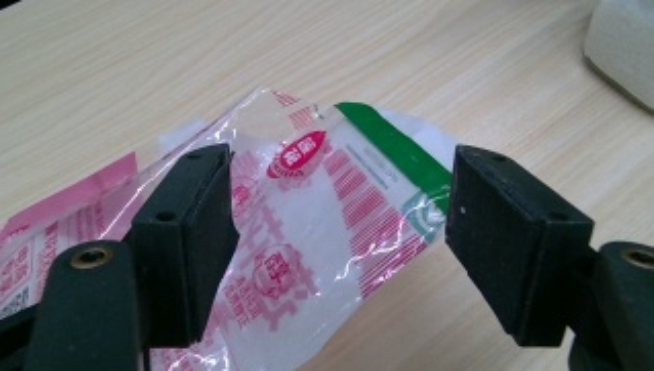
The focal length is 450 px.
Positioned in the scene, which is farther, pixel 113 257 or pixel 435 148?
pixel 435 148

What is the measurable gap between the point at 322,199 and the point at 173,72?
7.93 inches

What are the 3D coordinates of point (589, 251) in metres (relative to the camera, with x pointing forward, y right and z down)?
(0.076, 0.044, 0.011)

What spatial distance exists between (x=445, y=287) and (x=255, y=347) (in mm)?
84

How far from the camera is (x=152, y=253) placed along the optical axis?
0.243 ft

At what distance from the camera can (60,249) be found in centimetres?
18.7

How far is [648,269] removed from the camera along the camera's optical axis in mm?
68

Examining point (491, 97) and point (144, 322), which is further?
point (491, 97)

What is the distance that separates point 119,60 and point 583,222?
343 millimetres

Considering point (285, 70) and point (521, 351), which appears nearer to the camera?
point (521, 351)

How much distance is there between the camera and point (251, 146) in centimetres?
19.6

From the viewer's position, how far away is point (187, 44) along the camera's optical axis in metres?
0.332

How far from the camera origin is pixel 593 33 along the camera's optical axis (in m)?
0.237

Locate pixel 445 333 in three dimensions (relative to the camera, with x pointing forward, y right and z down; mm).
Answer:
(177, 47, 58)

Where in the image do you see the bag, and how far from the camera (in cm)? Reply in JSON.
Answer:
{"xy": [310, 232], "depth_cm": 16.0}

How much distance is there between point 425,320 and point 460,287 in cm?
2.1

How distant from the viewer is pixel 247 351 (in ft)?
0.494

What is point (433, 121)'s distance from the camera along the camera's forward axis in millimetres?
246
